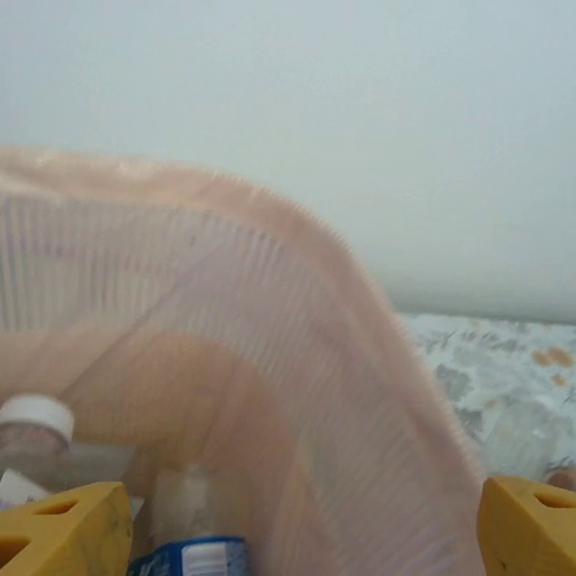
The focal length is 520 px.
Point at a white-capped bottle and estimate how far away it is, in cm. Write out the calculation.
Pixel: (199, 508)
Opposite edges: (156, 548), (246, 545)
Span in the image = √((246 - 156)² + (548 - 545)²) = 90 px
True span ≈ 5.5 cm
Distance from the camera = focal length × true span / span in the image = 520 × 5.5 / 90 = 31.8 cm
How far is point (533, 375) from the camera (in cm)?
69.7
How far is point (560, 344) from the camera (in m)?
0.77
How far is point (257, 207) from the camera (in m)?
0.25
